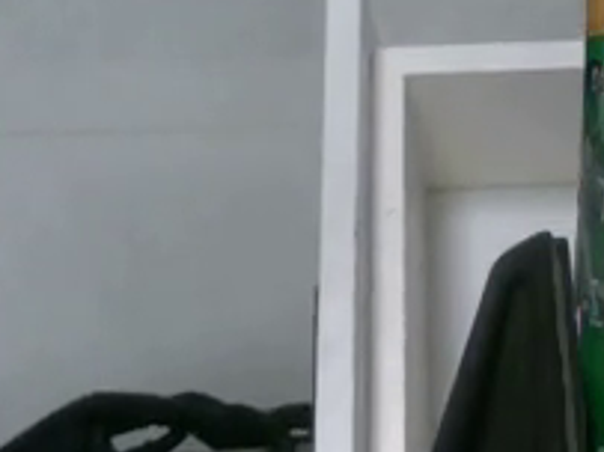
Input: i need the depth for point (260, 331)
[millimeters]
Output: 1117 millimeters.
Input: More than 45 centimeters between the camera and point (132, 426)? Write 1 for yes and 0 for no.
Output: 1
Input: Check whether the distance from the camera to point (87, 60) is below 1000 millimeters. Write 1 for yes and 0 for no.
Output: 0
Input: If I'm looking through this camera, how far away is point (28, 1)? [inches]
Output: About 55.5 inches from the camera.
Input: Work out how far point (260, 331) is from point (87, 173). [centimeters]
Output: About 31.3 centimeters apart.
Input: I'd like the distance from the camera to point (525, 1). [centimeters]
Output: 117.1 centimeters, roughly.
